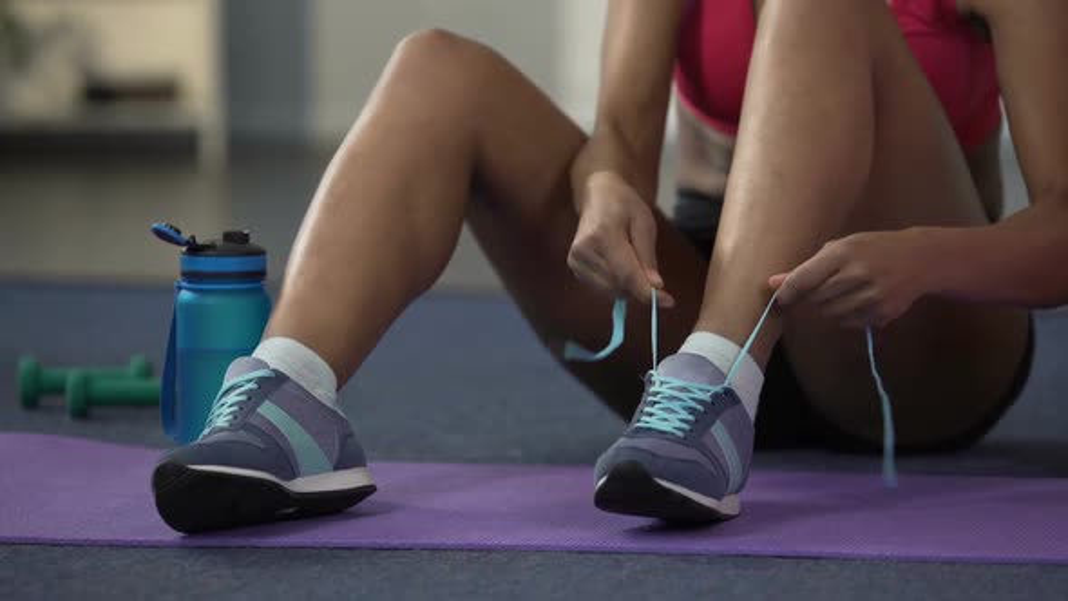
longest extent of the teal dumbbell seen at (58,377):
17 centimeters
direct distance the gray sneaker seen at (261,458)–the black outsole seen at (238,500):
5 centimeters
the blue water bottle estimated length:
24 centimeters
the teal dumbbell seen at (58,377) vs the gray sneaker seen at (261,458) nearer camera:
The gray sneaker
range the teal dumbbell seen at (58,377) to the blue water bottle seen at (209,323):
56 centimeters
